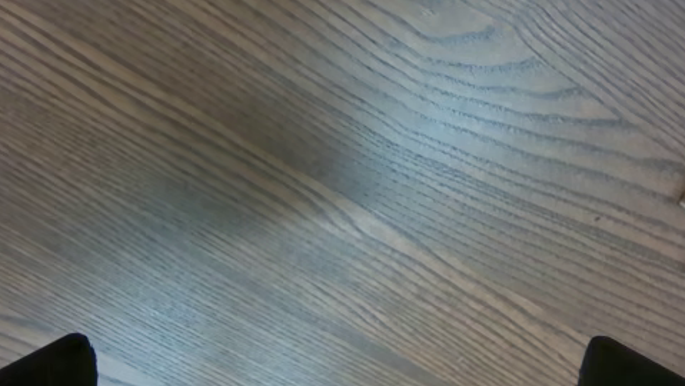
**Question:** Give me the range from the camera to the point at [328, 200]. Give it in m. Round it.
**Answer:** 0.27 m, roughly.

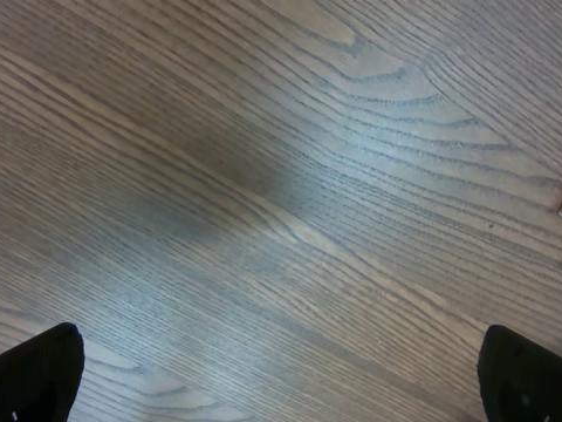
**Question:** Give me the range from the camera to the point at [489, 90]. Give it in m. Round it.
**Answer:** 0.26 m, roughly.

